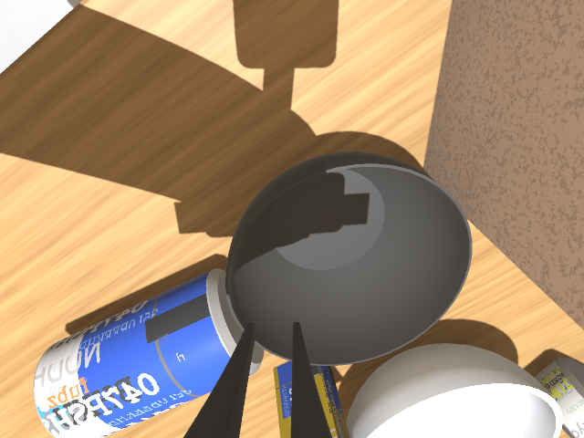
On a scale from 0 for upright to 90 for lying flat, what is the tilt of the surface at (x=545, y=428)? 3 degrees
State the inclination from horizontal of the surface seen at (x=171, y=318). 66 degrees
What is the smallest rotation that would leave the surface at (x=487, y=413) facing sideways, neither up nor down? 36 degrees
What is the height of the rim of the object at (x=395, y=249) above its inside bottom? 57 millimetres
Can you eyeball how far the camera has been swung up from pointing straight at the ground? 31 degrees
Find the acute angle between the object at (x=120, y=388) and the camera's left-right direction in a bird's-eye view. 25 degrees
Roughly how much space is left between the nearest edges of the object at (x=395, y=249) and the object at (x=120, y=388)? 8 millimetres
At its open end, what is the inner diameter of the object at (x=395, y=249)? 122 millimetres
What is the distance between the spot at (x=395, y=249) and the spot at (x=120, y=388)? 178 millimetres
